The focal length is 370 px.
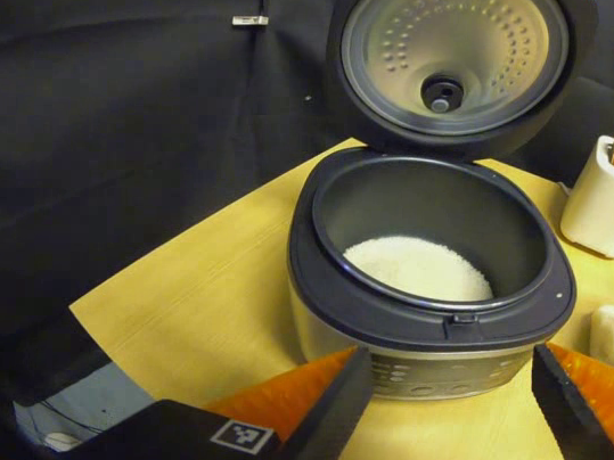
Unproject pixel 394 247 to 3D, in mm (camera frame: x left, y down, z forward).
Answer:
(-93, 22, 381)

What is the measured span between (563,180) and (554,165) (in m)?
0.048

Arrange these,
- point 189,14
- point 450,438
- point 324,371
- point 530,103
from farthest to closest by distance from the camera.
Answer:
1. point 189,14
2. point 530,103
3. point 450,438
4. point 324,371

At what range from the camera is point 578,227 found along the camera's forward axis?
457mm

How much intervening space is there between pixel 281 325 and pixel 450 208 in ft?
0.745

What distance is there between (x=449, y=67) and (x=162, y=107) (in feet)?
2.264

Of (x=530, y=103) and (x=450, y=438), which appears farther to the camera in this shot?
(x=530, y=103)

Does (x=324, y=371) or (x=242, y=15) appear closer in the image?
(x=324, y=371)

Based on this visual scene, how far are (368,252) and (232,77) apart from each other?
0.728 metres

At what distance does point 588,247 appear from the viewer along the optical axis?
0.465m

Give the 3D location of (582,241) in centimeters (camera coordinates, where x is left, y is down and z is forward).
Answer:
(-43.0, 3.5, 45.8)

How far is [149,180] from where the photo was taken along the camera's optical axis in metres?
0.832

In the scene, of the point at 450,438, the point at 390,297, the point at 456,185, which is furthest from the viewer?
the point at 456,185

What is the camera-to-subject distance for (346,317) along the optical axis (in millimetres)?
209

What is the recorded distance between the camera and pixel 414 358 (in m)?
0.202

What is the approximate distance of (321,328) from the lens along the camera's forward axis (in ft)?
0.729

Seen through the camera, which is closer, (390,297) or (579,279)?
(390,297)

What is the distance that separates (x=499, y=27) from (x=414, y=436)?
405 mm

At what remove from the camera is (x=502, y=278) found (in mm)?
319

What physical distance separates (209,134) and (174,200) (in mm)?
209

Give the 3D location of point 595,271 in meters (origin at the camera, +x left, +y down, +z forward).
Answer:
(-0.422, 0.089, 0.421)

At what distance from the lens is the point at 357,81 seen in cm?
30.4

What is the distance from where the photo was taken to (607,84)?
512 mm
